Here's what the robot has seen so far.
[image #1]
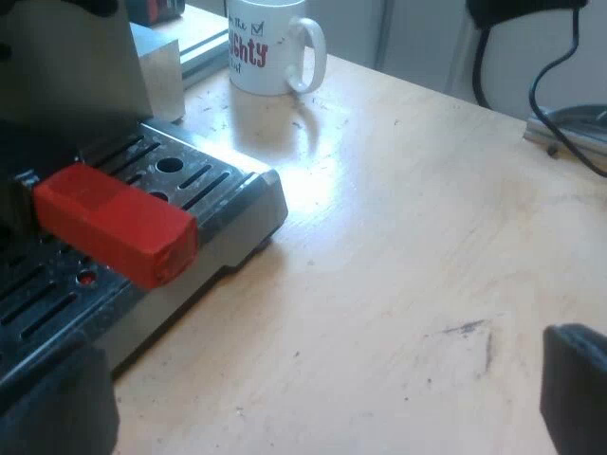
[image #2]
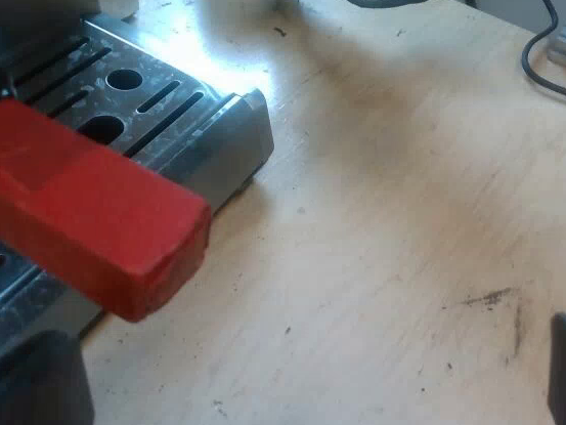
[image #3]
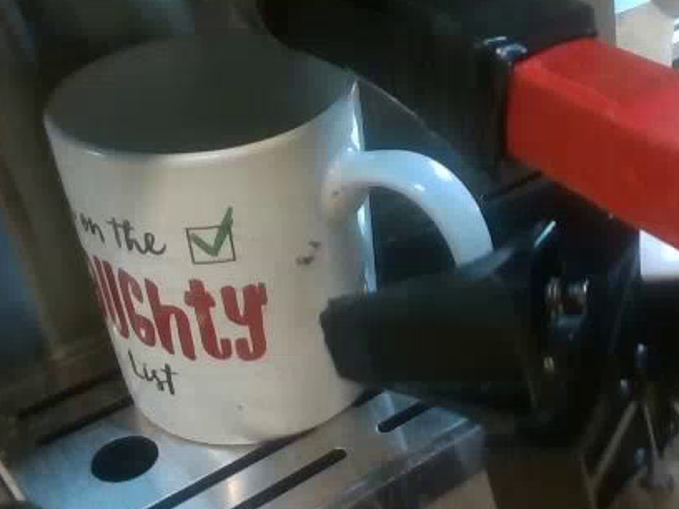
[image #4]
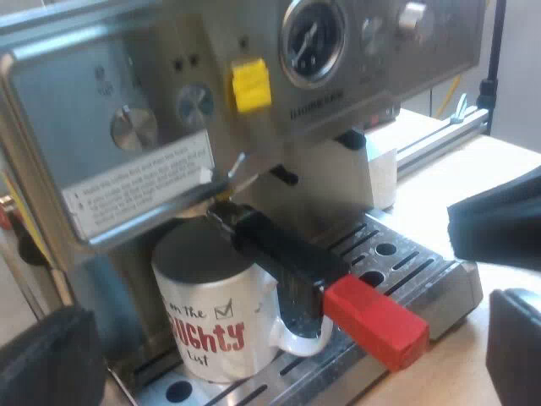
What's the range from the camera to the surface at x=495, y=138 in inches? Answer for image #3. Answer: The camera is 6.4in from the surface at x=495, y=138.
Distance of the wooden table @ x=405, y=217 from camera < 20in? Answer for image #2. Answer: yes
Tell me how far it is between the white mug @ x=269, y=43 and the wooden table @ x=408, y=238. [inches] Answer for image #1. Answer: About 10.0in.
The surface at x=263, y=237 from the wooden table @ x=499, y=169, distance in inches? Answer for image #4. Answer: Close to 19.5in.
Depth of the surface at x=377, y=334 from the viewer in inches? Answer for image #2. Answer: 12.7in from the camera.
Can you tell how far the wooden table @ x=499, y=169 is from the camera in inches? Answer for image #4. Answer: Roughly 26.2in.
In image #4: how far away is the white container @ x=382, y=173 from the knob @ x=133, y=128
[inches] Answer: Just about 16.4in.
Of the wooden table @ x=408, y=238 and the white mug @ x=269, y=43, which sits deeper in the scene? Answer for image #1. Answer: The white mug sits farther back.
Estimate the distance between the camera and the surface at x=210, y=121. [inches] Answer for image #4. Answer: Around 9.3in.
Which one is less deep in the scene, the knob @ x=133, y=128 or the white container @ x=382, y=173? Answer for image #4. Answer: Going with the knob.
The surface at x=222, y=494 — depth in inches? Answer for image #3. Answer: Around 10.9in.
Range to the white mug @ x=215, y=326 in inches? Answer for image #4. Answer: 13.2in or so.
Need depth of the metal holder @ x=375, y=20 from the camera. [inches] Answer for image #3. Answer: Maybe 7.2in.
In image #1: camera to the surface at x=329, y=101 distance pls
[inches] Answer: It's 24.1in away.
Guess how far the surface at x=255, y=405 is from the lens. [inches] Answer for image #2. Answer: Depth: 11.3in.
